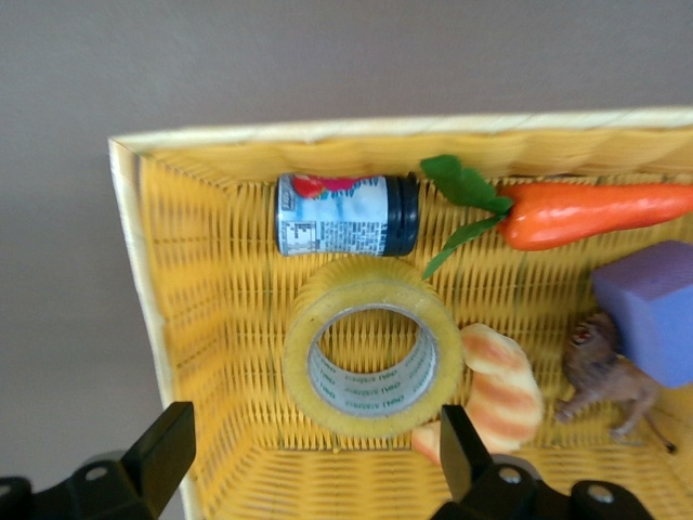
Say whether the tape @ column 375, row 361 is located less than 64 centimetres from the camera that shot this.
Yes.
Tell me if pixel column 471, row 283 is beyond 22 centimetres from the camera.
Yes.
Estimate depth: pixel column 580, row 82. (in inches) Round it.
Roughly 10 inches.
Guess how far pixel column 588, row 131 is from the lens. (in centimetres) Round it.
Roughly 21 centimetres.
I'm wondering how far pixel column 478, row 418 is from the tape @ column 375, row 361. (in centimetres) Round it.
Roughly 8 centimetres.
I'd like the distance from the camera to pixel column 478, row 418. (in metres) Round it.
Roughly 0.30 metres.
